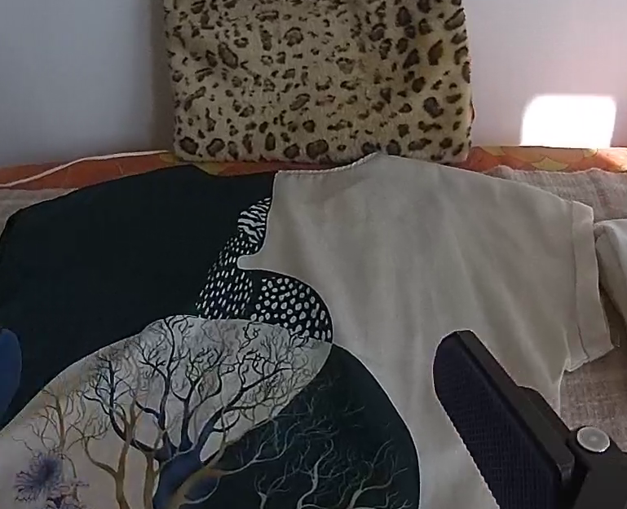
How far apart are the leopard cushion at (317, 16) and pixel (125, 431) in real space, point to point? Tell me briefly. Somewhere around 44.7 cm.
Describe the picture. A short-sleeved top in black and cream with a bare-tree print lies spread out in front of a leopard-print cushion, with a black gripper part at the lower right.
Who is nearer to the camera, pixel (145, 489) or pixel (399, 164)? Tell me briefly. I'd say pixel (145, 489).
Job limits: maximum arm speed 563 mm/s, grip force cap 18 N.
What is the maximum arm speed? The maximum arm speed is 563 mm/s.
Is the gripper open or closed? I can't tell, because only one dark finger-like part is visible at the lower right.
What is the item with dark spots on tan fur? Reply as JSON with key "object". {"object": "cushion"}
